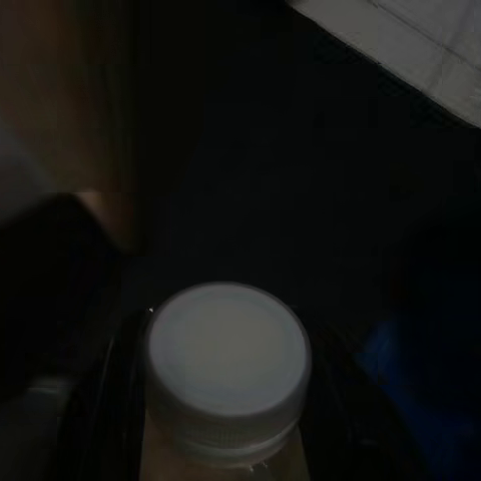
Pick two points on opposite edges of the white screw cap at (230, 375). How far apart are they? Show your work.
Real span ~ 3.0 cm
Endpoints: (146, 375), (310, 375)
Apparent span = 310 - 146 = 164 px
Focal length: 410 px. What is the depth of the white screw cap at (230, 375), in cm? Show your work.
Depth = focal length * real span / apparent span = 410 * 3.0 / 164 = 7.5 cm
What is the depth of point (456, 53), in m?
0.533
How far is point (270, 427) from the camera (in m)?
0.071
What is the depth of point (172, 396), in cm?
7.3
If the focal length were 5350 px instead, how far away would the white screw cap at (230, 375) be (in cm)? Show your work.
Depth = focal length * real span / apparent span = 5350 * 3.0 / 164 = 97.9 cm
